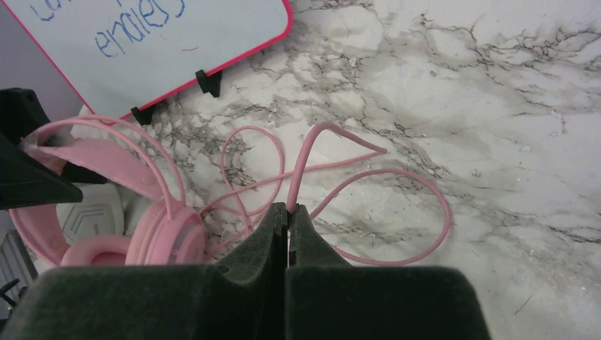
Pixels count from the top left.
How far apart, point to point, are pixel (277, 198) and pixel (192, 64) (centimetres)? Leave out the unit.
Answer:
23.0
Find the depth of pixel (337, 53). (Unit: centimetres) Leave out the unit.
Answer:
36.0
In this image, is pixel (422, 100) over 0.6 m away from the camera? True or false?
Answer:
false
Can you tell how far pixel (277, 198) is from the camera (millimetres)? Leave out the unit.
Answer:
357
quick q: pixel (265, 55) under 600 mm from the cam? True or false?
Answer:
true
